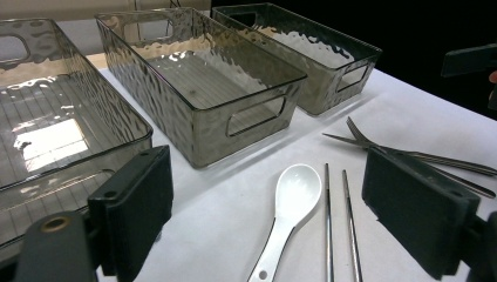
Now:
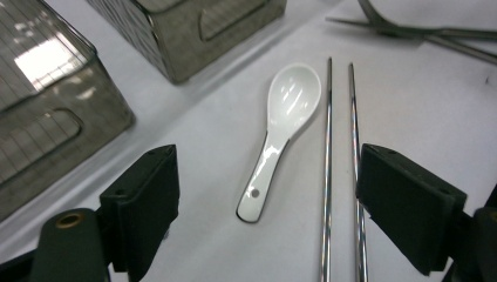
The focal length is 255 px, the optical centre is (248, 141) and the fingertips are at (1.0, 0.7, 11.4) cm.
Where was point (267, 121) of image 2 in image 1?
[275, 209]
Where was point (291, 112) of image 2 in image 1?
[296, 202]
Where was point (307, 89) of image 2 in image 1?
[310, 185]
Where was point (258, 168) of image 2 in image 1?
[266, 251]
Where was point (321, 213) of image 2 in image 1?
out of view
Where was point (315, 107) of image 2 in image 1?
[317, 201]
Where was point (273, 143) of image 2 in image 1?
[280, 229]
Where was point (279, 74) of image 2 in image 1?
[287, 170]
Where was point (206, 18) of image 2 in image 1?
[234, 119]
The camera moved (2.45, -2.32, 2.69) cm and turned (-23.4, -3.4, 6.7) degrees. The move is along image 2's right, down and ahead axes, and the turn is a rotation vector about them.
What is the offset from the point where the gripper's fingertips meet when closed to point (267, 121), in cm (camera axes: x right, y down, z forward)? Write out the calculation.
Match in image 1: (275, 209)
Lens distortion: small
With the camera's turn undone = (275, 209) rotated by (23.4, 3.4, -6.7) degrees = (291, 99)
Parallax in x = 291 - 267 = 24 px
Pixels from centre = 291 - 248 = 43 px
Depth = (focal length * move right - pixels from centre * move ahead) / parallax = (255 * 2.45 - 43 * 2.69) / 24 = (624.75 - 115.67) / 24 = 509.08 / 24 = 21.2 cm
Right of the camera = (x - centre x) * depth / focal length = (267 - 248) * 21.2 / 255 = 1.6 cm
Down from the camera = (y - centre y) * depth / focal length = (121 - 141) * 21.2 / 255 = -1.7 cm
From the fingertips = (right, down, depth) - fingertips = (1.6, -1.7, 21.2) - (1.0, 0.7, 11.4) = (0.6, -2.4, 9.8) cm
Would the fingertips close on that exact spot? no
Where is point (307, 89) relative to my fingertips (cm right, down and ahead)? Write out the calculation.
Match in image 1: (310, 185)
Lens distortion: small
With the camera's turn undone = (310, 185) rotated by (23.4, 3.4, -6.7) degrees = (326, 70)
Parallax in x = 326 - 307 = 19 px
Pixels from centre = 326 - 248 = 78 px
Depth = (focal length * move right - pixels from centre * move ahead) / parallax = (255 * 2.45 - 78 * 2.69) / 19 = (624.75 - 209.82) / 19 = 414.93 / 19 = 21.8 cm
Right of the camera = (x - centre x) * depth / focal length = (307 - 248) * 21.8 / 255 = 5.0 cm
Down from the camera = (y - centre y) * depth / focal length = (89 - 141) * 21.8 / 255 = -4.4 cm
From the fingertips = (right, down, depth) - fingertips = (5.0, -4.4, 21.8) - (1.0, 0.7, 11.4) = (4.0, -5.1, 10.4) cm
Would the fingertips close on that exact spot? no
